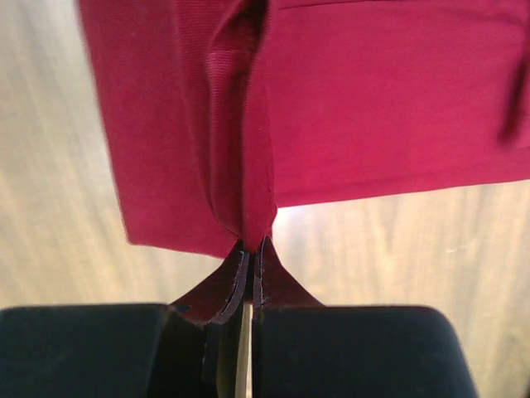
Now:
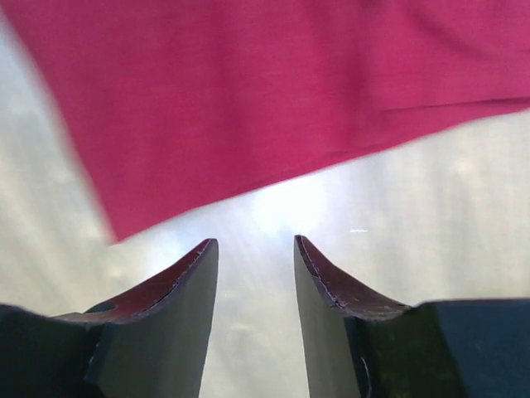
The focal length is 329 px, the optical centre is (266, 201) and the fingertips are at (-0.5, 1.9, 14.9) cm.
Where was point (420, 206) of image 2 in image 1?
[511, 239]
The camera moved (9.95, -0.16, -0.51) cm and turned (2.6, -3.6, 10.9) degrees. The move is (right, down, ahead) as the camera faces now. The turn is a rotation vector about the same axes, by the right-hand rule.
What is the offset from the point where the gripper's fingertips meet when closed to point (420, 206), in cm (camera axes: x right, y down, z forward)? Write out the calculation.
Match in image 1: (511, 239)
Lens distortion: small
Corrected for the turn = (511, 239) rotated by (-2.6, 3.6, -10.9) degrees = (550, 205)
Disparity in x = 550 - 420 = 130 px
Pixels from centre = 550 - 266 = 284 px
Depth = (focal length × move right - pixels from centre × move ahead) / disparity = (329 × 9.95 - 284 × (-0.51)) / 130 = (3273.55 - (-144.84)) / 130 = 3418.39 / 130 = 26.3 cm
Right of the camera = (x - centre x) × depth / focal length = (420 - 266) × 26.3 / 329 = 12.3 cm
Down from the camera = (y - centre y) × depth / focal length = (206 - 201) × 26.3 / 329 = 0.4 cm
Offset = (right, down, depth) - fingertips = (12.3, 0.4, 26.3) - (-0.5, 1.9, 14.9) = (12.8, -1.5, 11.4) cm
Would the fingertips close on that exact spot? no
